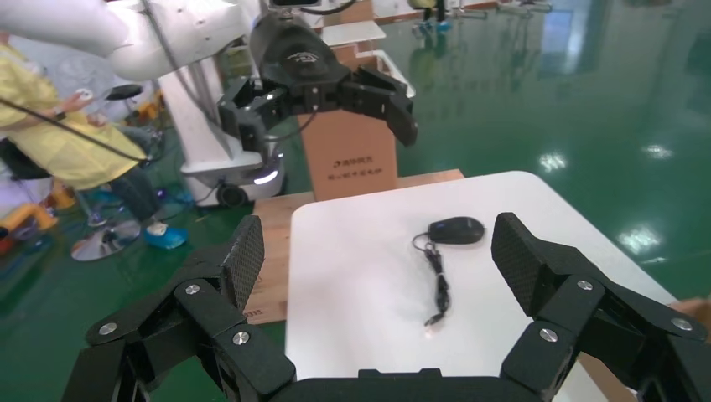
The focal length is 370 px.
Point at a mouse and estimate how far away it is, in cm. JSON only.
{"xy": [460, 229], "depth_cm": 66.2}
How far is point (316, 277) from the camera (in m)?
0.612
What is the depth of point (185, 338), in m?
0.096
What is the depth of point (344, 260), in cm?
64.6
